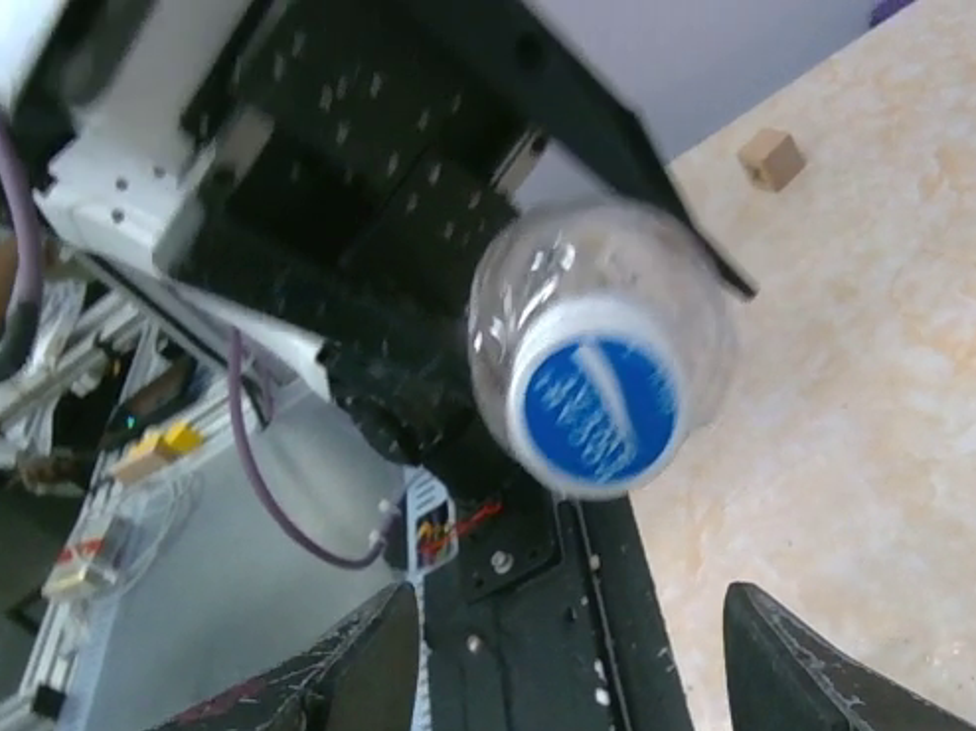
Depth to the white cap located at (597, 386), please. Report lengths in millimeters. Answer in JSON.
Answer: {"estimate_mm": 133}
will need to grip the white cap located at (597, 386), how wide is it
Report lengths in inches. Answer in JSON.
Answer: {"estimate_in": 1.1}
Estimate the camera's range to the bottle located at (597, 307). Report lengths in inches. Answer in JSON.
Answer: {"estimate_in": 5.4}
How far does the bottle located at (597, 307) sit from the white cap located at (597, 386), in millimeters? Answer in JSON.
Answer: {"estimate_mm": 13}
